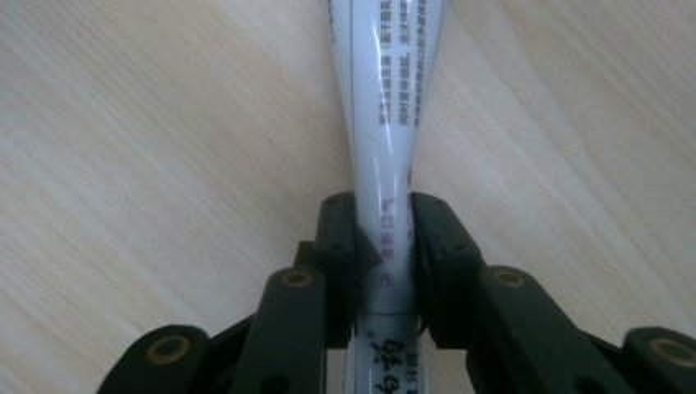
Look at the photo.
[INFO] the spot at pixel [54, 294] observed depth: 124 millimetres
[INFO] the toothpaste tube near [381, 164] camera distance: 79 millimetres
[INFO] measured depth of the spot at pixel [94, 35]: 114 millimetres
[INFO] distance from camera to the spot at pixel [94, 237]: 121 millimetres
